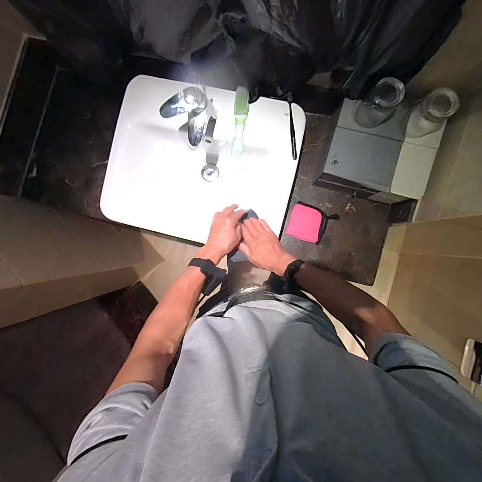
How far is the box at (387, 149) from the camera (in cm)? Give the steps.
Edge pixels: (323, 148), (438, 148)
Actual size: about 31.1 cm
Apparent size = 438 - 323 = 115 px
Focal length: about 210 px
Distance from the camera = focal length * actual size / apparent size = 210 * 31.1 / 115 = 56.8 cm
